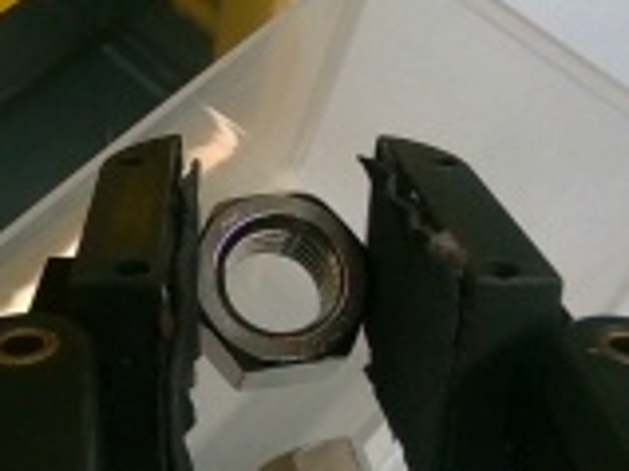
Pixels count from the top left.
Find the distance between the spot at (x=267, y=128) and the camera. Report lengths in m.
0.182 m
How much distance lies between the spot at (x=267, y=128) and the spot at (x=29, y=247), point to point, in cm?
7.8 cm
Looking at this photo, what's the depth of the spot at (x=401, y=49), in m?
0.171 m
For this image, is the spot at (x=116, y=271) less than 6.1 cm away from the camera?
no
